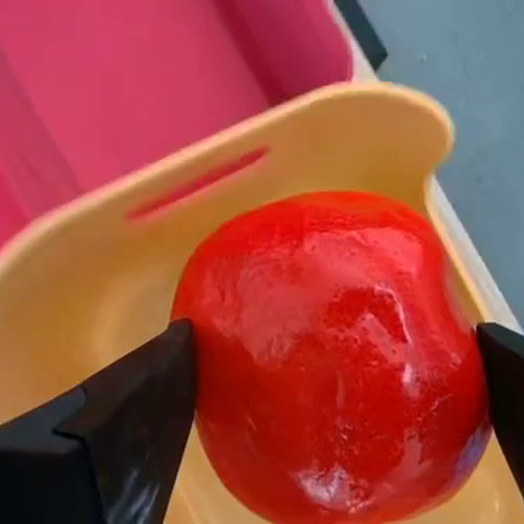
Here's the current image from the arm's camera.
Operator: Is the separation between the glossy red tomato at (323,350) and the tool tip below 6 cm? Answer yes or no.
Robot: Yes
